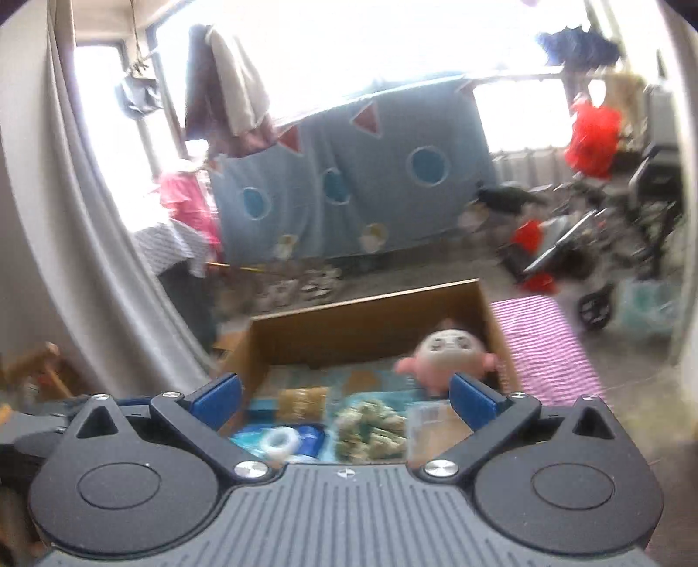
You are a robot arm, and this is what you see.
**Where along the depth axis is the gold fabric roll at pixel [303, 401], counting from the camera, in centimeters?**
41.7 cm

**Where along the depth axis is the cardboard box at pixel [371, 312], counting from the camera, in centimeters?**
48.1 cm

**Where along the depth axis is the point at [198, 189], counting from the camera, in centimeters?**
199.2 cm

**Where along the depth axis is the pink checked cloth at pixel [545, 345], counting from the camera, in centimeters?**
43.4 cm

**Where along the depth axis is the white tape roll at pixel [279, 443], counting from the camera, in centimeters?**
37.2 cm

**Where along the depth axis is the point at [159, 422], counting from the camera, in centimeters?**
7.0 cm

